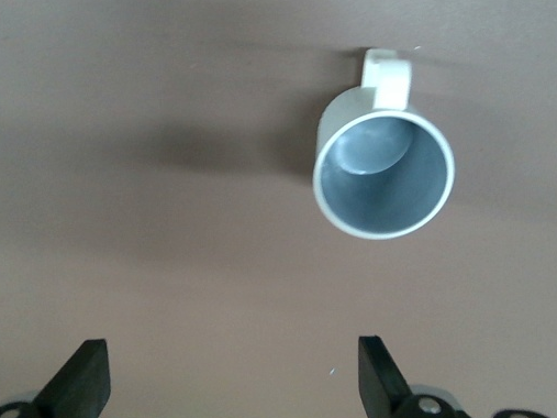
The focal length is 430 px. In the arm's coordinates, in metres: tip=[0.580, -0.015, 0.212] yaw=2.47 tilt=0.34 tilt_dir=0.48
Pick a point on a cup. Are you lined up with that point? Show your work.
Cup: pixel (383, 165)
Spot straight below the gripper: (283, 154)
Error right in the image ~ 0.083 m
Error up in the image ~ -0.004 m
Image right, in the arm's axes = (cos(yaw), sin(yaw)) = (cos(2.47), sin(2.47)) = (-0.783, 0.622)
Image up, in the arm's axes = (-sin(yaw), cos(yaw)) = (-0.622, -0.783)
Move = error right * image right + error up * image up = 0.083 * (-0.783, 0.622) + (-0.004) * (-0.622, -0.783) = (-0.063, 0.055) m
Goal = tip + move = (0.580, -0.015) + (-0.063, 0.055) = (0.517, 0.040) m
Distance to move = sqrt((-0.063)**2 + 0.055**2) = 0.084 m
Lined up (within 0.02 m)? 0.084 >= 0.02, so no
